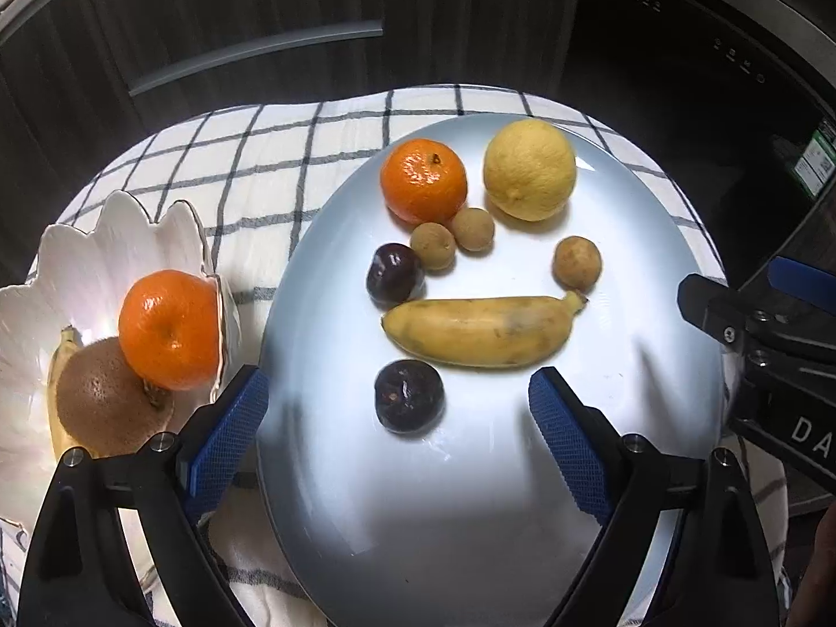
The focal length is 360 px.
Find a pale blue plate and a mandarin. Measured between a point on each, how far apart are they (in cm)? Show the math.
Pale blue plate: at (518, 516), depth ~ 11.7 cm
Mandarin: at (424, 180), depth ~ 17.1 cm
Gap in the image plane ~ 15.2 cm
Depth gap = 17.1 - 11.7 = 5.4 cm
Straight-line distance = sqrt(gap in the image plane**2 + depth gap**2) = sqrt(15.2**2 + 5.4**2) = 16.1 cm
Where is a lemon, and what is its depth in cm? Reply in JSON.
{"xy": [529, 169], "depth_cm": 16.3}
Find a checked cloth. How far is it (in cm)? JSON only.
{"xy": [264, 158], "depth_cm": 25.0}
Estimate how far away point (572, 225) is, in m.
0.20
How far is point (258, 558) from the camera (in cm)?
10.7
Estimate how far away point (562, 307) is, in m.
0.15
